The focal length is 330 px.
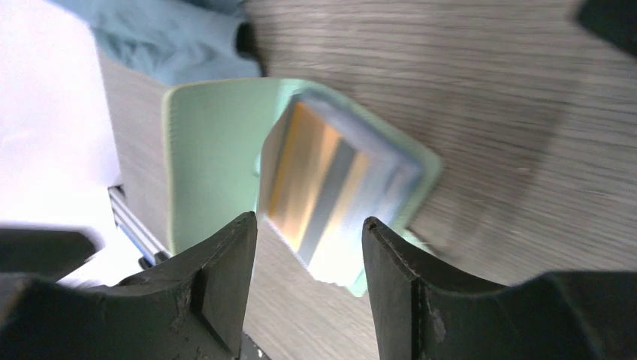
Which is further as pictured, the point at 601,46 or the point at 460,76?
the point at 460,76

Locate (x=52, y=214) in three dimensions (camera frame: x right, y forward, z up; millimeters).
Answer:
(-441, 541, -51)

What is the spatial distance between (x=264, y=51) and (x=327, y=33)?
52mm

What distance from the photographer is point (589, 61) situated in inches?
3.92

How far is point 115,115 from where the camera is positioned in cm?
45.2

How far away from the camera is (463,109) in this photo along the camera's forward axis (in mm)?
129

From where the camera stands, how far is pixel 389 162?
141 millimetres

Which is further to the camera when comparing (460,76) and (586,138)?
(460,76)

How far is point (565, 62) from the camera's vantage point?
0.340 ft

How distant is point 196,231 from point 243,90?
0.076 metres

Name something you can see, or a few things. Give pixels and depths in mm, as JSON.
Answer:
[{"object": "card holder", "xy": [214, 162], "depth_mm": 160}, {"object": "credit cards", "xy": [331, 184], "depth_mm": 162}]

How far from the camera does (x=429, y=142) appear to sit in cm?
14.3

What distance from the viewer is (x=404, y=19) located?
13.6 cm

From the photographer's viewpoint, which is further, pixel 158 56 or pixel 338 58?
pixel 158 56

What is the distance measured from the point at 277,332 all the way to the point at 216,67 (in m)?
0.226

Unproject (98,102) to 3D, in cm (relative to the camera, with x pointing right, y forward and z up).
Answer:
(-34.9, 52.0, 13.2)

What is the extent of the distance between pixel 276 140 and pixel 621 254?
144 mm

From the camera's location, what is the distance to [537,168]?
117mm
